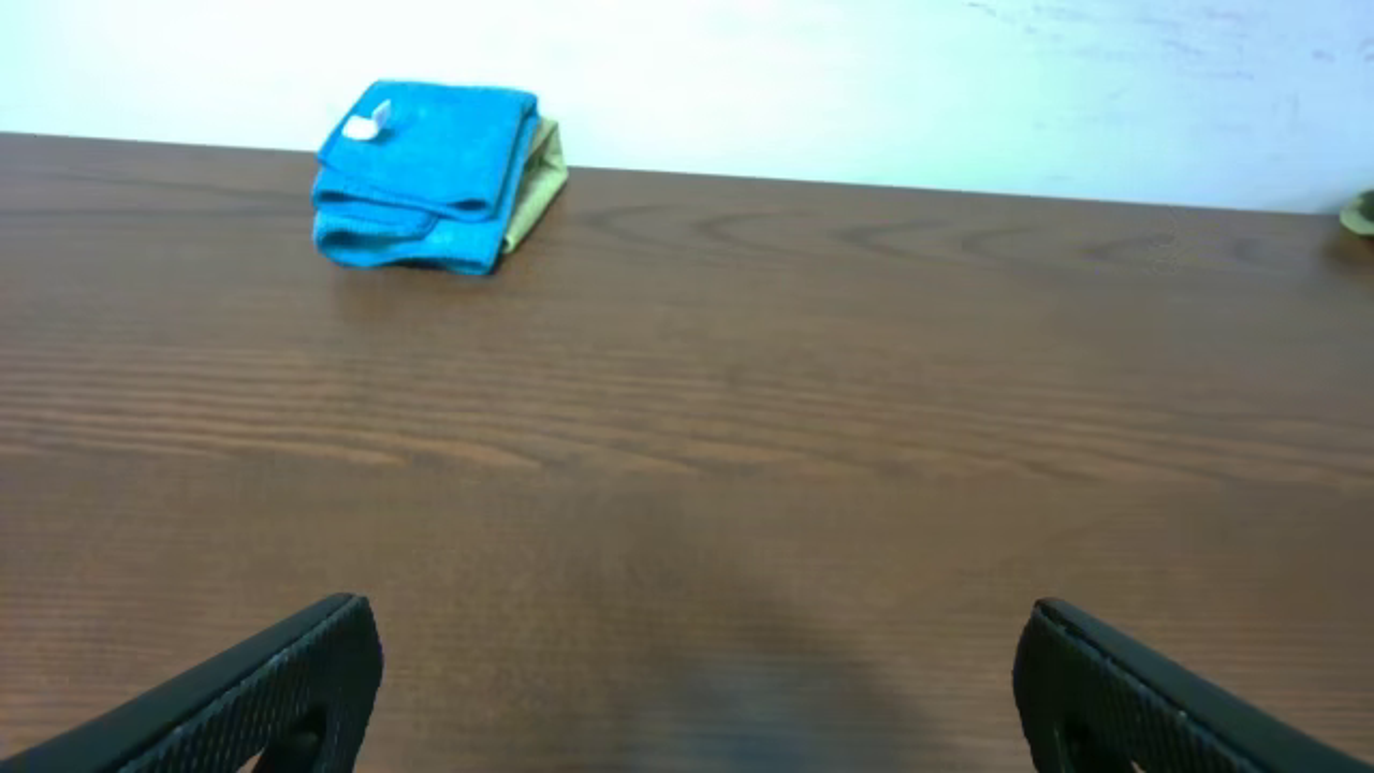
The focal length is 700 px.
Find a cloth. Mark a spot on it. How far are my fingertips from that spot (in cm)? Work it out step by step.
Where the fingertips would meet: pixel (684, 635), depth ~ 9.5 cm
Cloth: pixel (417, 185), depth ~ 43.5 cm
Ahead = object depth - fingertip depth = 43.5 - 9.5 = 34.0 cm
Right of the fingertips ~ -17.1 cm
Down from the fingertips ~ -16.1 cm
Total distance = sqrt(ahead**2 + right**2 + down**2) = sqrt(34.0**2 + (-17.1)**2 + (-16.1)**2) = 41.3 cm
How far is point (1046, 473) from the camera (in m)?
0.35
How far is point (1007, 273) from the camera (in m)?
0.51
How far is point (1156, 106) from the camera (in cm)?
59.5
